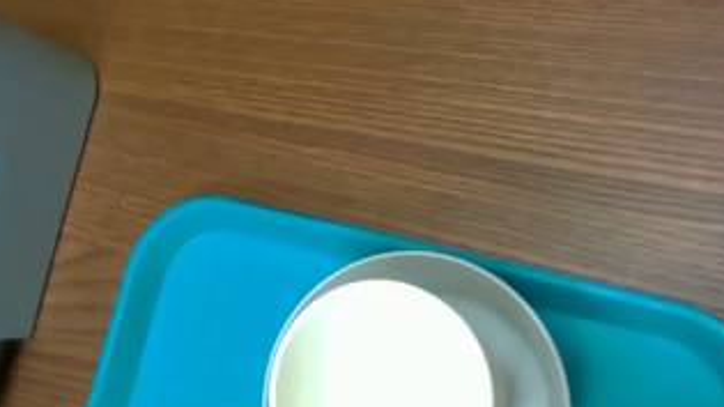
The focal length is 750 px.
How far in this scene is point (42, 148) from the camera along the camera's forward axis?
0.408 m

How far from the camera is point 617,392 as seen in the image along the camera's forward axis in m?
0.297

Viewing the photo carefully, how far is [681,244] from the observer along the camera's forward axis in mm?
306

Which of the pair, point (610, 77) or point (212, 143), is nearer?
point (610, 77)

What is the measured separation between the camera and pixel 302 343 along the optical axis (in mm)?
253

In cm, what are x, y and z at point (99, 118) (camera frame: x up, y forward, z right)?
(5.0, 43.6, -15.6)

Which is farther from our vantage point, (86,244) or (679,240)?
(86,244)

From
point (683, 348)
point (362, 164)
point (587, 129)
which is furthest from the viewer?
point (362, 164)

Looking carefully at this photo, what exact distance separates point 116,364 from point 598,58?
0.276 m

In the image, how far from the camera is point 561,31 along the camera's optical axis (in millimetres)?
344

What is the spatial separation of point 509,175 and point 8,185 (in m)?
0.261

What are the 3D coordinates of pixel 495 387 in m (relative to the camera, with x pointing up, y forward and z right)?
(-0.058, 0.234, 0.041)

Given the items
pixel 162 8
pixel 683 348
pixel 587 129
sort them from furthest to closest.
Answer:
pixel 162 8 → pixel 587 129 → pixel 683 348

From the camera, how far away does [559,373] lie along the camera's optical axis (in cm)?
26.1

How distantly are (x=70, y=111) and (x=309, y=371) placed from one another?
9.93 inches

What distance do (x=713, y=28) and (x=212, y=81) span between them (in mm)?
243

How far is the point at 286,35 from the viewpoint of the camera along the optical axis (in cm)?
39.9

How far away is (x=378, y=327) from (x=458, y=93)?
14.9cm

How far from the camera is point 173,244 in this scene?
0.386m

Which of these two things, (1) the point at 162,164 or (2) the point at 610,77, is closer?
(2) the point at 610,77

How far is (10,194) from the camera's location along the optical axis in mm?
393

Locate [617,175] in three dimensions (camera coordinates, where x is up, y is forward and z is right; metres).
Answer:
(0.011, 0.321, 0.106)

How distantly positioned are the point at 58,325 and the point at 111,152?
104mm
